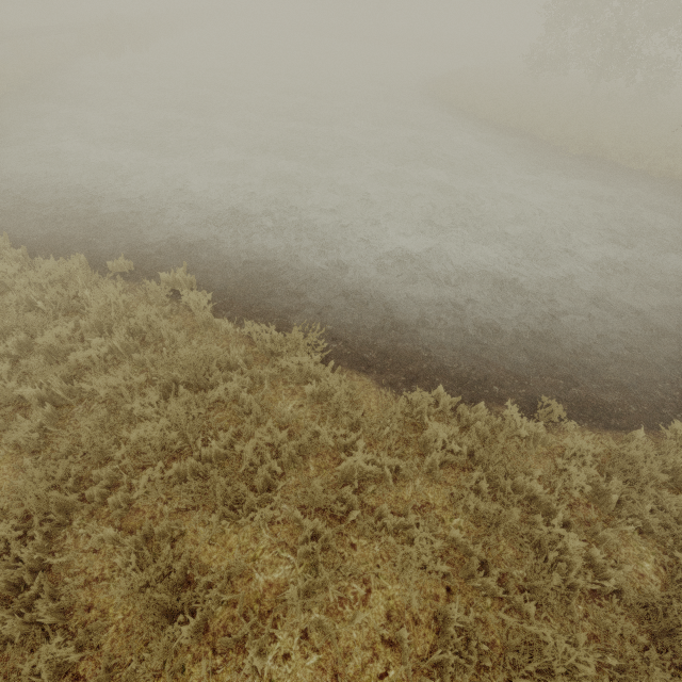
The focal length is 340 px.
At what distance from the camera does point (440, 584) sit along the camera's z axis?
3.31 m

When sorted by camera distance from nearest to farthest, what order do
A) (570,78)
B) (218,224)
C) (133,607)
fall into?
(133,607) < (218,224) < (570,78)

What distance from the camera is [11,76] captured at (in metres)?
16.3

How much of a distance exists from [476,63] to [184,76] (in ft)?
104

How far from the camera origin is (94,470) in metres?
3.58

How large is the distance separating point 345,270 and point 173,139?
998 centimetres

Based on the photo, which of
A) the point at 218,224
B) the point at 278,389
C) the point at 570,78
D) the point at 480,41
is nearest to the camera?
the point at 278,389

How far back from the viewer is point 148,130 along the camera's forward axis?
12828 millimetres

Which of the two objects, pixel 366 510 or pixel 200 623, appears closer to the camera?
pixel 200 623

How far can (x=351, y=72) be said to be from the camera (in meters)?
26.4

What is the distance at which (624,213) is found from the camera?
10336 millimetres

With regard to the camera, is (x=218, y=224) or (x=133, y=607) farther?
(x=218, y=224)

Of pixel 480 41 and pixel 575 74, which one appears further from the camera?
pixel 480 41

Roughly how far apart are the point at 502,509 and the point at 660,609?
54.2 inches

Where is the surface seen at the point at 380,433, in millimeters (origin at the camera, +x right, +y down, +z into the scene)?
(495, 1142, 4227)

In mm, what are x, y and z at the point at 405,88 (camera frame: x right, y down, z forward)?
(4275, -16710, 22609)

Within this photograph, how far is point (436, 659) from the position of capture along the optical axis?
2736 millimetres

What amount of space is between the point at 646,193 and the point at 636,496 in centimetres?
1264

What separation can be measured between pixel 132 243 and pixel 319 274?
4.03m

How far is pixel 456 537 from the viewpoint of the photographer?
345 centimetres

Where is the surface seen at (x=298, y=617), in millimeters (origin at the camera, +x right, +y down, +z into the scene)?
(-377, 2479, 3057)

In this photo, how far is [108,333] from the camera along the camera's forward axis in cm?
524
